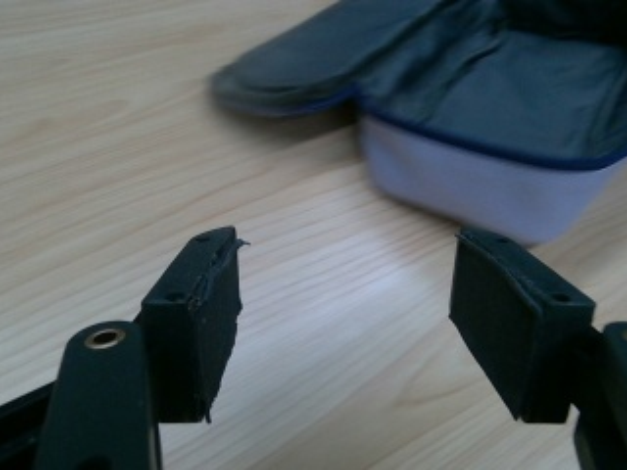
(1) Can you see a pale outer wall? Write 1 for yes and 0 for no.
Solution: 1
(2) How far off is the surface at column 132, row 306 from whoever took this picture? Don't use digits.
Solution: one hundred sixty-seven millimetres
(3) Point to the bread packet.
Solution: not in frame
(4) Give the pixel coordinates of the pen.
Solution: no pen visible
